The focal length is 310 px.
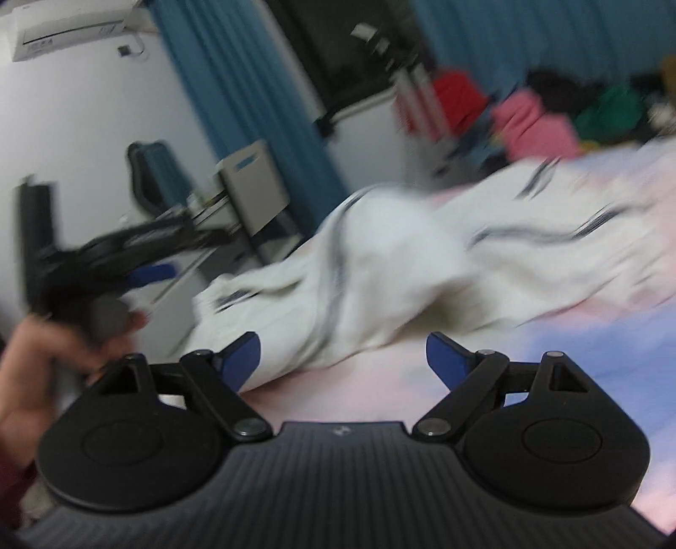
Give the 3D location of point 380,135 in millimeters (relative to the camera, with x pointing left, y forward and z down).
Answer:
(-199, 1668, -746)

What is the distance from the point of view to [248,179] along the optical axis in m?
1.344

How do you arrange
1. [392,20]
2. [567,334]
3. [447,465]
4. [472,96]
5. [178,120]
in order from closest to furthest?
[447,465] → [567,334] → [472,96] → [392,20] → [178,120]

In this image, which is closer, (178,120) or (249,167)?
(249,167)

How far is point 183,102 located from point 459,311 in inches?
92.07

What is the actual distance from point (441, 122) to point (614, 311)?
116.6 cm

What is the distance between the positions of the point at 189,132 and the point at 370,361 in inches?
85.82

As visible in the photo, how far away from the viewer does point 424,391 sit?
0.262 metres

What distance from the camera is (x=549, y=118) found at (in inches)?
37.93

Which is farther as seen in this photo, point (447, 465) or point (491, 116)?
point (491, 116)

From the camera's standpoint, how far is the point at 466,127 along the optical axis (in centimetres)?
115.4

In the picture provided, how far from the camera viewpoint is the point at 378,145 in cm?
171.6

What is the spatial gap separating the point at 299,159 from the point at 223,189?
0.719 meters

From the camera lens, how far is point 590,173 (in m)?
0.392

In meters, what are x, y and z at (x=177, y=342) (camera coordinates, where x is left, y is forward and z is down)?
(0.688, 1.127, 0.307)

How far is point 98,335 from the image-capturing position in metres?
0.166

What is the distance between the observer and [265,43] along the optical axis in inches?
57.76

